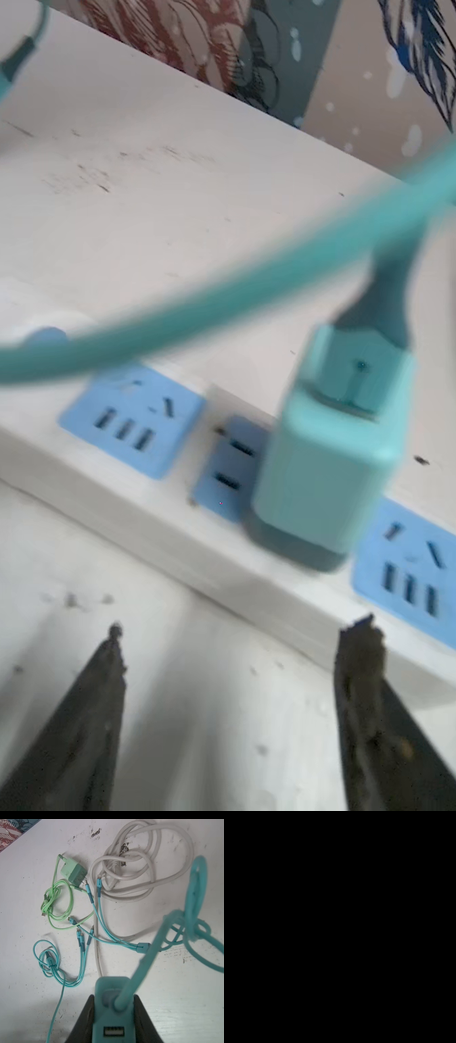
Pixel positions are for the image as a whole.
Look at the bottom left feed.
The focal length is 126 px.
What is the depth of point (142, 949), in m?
0.23
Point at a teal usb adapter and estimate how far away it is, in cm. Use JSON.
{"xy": [110, 1028], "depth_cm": 6.9}
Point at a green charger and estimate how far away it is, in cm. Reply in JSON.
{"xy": [73, 871], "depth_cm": 26.7}
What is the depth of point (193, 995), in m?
0.19
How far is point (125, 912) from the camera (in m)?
0.24
